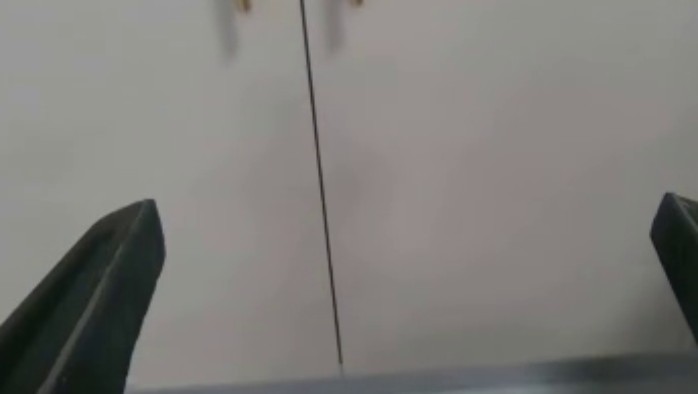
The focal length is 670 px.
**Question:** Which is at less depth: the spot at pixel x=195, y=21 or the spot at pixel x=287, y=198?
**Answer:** spot at pixel x=195, y=21

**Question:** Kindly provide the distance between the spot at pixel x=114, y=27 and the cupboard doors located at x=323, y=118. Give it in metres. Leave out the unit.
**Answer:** 0.187

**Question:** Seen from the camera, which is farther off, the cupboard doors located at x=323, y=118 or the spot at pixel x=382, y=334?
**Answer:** spot at pixel x=382, y=334

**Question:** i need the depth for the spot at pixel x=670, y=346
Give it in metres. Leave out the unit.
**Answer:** 0.780

